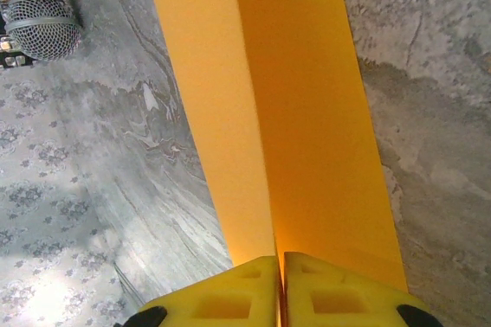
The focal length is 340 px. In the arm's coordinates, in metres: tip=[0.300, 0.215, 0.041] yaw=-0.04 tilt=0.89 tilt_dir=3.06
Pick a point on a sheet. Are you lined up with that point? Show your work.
Sheet: pixel (303, 107)
Where the gripper would land, going straight down: (318, 247)
Gap right in the picture ≈ -0.010 m
Gap up in the picture ≈ 0.041 m
Picture right, in the arm's axes = (cos(yaw), sin(yaw)) = (cos(-0.04), sin(-0.04)) = (0.999, -0.040)
Picture up, in the arm's axes = (-sin(yaw), cos(yaw)) = (0.040, 0.999)
Move = gap right × picture right + gap up × picture up = -0.010 × (0.999, -0.040) + 0.041 × (0.040, 0.999) = (-0.008, 0.041) m
New position = tip + move = (0.300, 0.215) + (-0.008, 0.041) = (0.292, 0.256) m
Length of the move = √((-0.008)² + 0.041²) = 0.042 m
Lined up (within 0.02 m)? 0.042 ≥ 0.02, so no
